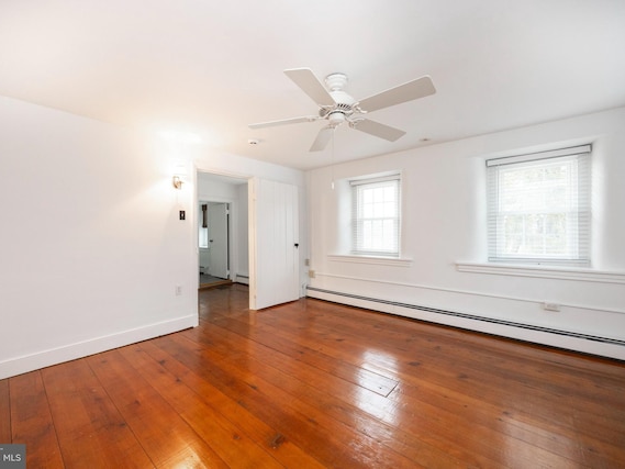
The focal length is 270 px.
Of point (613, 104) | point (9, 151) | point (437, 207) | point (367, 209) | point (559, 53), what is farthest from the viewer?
point (367, 209)

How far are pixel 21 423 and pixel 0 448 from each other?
0.22m

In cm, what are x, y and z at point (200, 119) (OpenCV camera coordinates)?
(-114, -117, 269)

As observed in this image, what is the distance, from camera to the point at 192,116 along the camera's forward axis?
264 cm

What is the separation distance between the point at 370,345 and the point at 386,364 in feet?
1.38

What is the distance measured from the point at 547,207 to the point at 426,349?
7.09 feet

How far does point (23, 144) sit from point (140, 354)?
7.23ft

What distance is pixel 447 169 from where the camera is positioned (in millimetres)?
3636

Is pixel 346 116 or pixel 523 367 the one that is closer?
pixel 346 116

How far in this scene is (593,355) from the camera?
2.75m

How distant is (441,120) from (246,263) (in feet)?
16.1

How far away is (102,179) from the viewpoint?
107 inches

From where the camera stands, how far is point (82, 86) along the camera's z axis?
6.75 ft

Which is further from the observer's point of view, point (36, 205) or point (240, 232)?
point (240, 232)

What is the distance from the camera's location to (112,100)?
2286 mm

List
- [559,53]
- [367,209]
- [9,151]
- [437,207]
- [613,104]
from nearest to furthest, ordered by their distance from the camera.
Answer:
[559,53] < [9,151] < [613,104] < [437,207] < [367,209]

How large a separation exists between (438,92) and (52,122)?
3476mm

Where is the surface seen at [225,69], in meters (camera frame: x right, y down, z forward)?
(-0.62, -1.17, 1.90)

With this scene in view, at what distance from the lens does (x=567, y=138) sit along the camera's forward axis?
2.94m

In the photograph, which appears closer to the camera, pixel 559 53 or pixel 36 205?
pixel 559 53

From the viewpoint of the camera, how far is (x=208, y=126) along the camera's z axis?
2885mm

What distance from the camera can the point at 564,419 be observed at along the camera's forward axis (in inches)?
72.4

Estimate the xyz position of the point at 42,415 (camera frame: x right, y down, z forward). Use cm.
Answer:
(-183, 123, 175)
